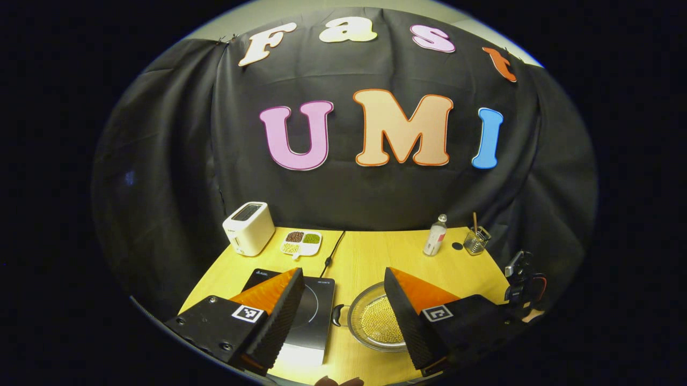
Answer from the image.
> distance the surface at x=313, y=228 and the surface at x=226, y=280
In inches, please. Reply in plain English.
Looks like 18 in.
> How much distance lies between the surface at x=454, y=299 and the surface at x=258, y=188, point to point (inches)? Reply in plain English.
I get 30 in.
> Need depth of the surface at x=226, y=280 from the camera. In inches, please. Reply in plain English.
Looks like 17 in.
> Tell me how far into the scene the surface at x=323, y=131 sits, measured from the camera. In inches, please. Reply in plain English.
About 21 in.
